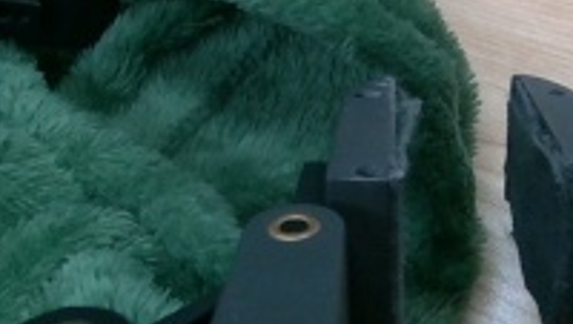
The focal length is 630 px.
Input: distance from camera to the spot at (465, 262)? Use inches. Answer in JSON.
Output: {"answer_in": 3.8}
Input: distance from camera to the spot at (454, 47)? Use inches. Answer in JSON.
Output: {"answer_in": 4.9}
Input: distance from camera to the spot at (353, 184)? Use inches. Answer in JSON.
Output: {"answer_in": 2.8}
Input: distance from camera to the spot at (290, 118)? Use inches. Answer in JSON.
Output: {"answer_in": 5.0}
